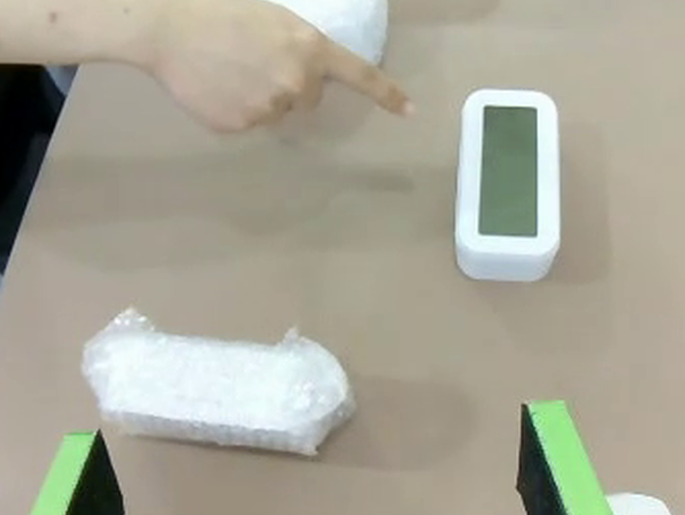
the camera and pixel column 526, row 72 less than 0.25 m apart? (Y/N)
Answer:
N.
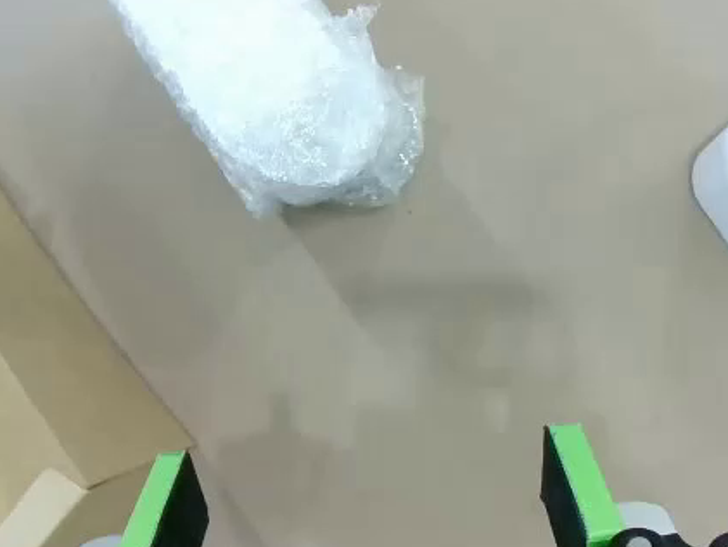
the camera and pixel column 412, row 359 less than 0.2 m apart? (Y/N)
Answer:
N.
